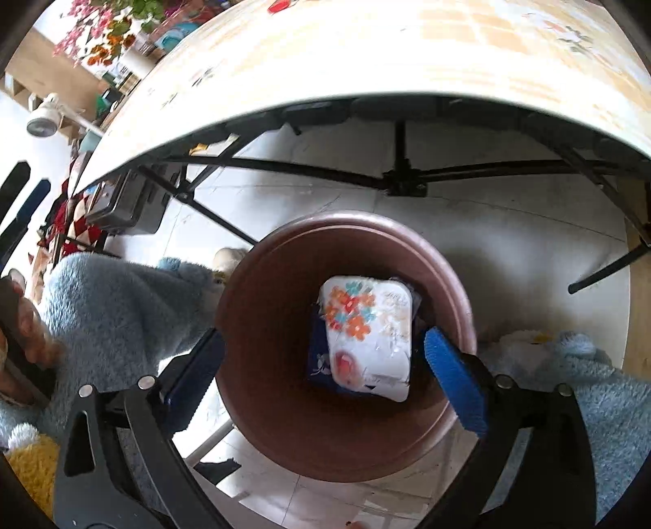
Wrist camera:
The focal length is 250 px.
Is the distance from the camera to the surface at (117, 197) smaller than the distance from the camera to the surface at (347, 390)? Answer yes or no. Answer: no
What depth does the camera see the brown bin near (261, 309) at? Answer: 300 mm
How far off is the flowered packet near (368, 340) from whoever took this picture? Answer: 277 mm
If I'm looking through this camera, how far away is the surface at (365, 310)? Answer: 276 mm
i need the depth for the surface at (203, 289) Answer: 410 mm
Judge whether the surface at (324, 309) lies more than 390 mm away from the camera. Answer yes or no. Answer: no
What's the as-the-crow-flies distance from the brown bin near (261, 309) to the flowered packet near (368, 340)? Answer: 136 mm
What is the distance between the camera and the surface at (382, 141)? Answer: 637 mm
